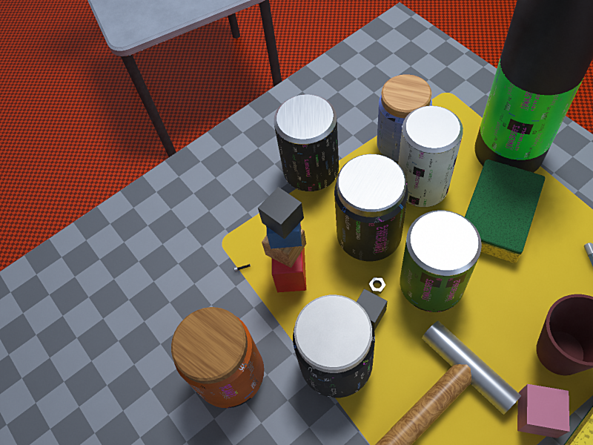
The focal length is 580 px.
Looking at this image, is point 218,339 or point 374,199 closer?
point 218,339

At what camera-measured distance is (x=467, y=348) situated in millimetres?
611

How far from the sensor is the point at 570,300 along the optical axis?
57.7 centimetres

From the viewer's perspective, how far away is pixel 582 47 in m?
0.54

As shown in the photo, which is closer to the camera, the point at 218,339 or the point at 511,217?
the point at 218,339

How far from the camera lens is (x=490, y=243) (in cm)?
66.2

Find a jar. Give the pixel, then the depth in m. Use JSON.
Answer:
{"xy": [398, 107], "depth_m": 0.675}

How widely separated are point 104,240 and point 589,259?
0.59m

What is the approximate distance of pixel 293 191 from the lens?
75.4cm

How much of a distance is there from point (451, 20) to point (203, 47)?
86.7cm

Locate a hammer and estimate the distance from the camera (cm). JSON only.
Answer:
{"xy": [450, 387], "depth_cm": 59.1}

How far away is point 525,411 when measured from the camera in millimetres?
567

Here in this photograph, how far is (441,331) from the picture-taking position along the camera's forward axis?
2.030ft

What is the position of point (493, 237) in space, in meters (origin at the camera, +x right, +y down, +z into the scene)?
(0.226, 0.017, 0.663)

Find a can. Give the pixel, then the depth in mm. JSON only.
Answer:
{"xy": [439, 259], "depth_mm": 569}

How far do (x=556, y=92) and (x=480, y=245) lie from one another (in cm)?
17.9

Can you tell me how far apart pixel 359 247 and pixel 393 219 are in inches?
2.56

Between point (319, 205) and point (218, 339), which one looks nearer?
point (218, 339)

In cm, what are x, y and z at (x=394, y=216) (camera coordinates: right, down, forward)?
(10.4, -0.7, 61.0)

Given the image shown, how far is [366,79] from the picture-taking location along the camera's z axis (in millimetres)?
837
